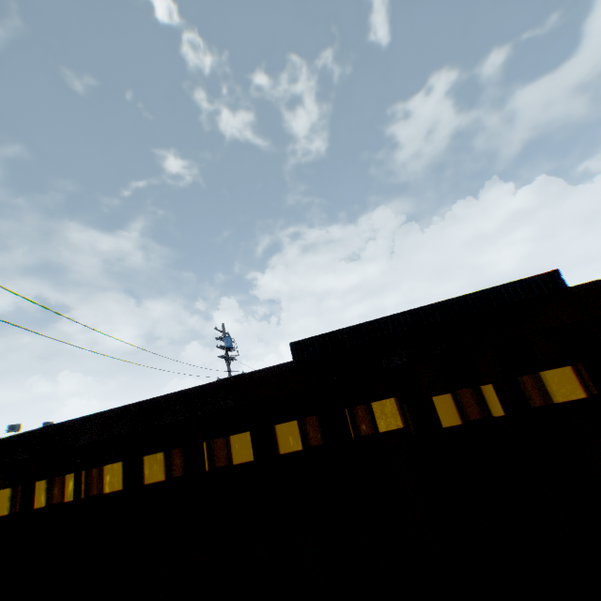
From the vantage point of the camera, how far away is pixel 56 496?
200cm

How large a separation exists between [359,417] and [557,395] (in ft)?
3.28

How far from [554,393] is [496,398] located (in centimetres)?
27

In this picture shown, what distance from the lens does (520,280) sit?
13164 mm

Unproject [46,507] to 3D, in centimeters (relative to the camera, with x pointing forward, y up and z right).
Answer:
(198, -137, -168)

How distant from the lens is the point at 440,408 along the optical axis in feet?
5.31

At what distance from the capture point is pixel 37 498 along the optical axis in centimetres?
201

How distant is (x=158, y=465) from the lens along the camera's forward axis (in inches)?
74.2

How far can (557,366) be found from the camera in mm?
1553

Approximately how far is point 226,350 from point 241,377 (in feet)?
64.7

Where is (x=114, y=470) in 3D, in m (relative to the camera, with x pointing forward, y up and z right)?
(1.94, -1.10, -1.20)

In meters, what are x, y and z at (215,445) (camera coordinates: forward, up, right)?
(1.86, -0.90, -0.53)

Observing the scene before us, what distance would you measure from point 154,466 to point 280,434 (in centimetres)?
85

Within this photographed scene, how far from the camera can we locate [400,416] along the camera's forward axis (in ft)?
5.42

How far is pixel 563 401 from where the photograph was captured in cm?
150
